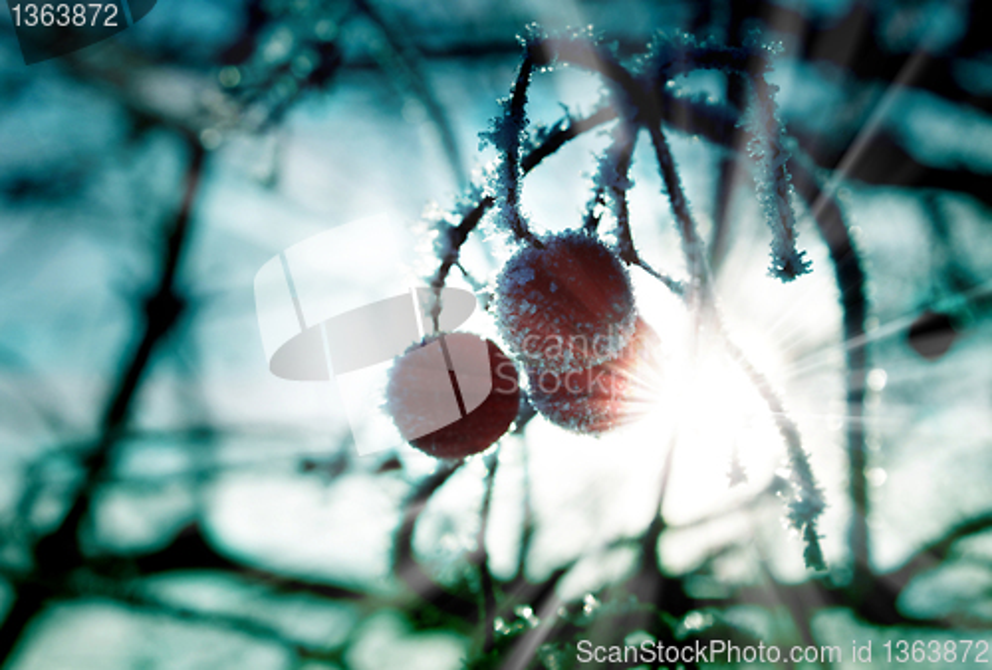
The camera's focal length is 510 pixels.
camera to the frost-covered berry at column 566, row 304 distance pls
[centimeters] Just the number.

3.7

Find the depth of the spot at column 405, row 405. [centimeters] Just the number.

4.6

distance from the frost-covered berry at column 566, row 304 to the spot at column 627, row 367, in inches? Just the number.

0.5

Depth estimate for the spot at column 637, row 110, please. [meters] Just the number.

0.042

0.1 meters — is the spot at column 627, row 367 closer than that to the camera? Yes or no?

Yes.

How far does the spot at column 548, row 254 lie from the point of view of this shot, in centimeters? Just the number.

3.7

